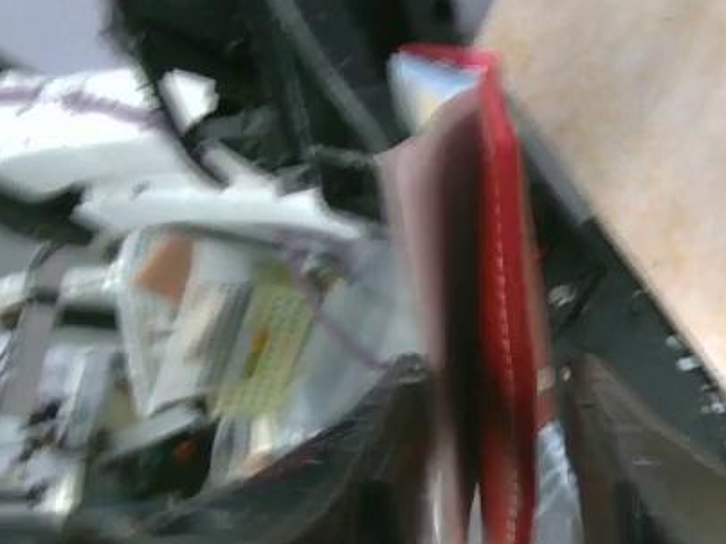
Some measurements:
Q: what is distance of point (346, 67) to the camera
(in meters)
A: Looks like 0.24 m.
Q: For this image, determine the depth of point (332, 141). (in meters)
A: That's 0.26 m.
Q: Depth of point (35, 499) from the viewer? (in meters)
A: I'd estimate 2.94 m.
Q: What distance is point (238, 346) from the camera at? (in meters)
A: I'd estimate 1.01 m.
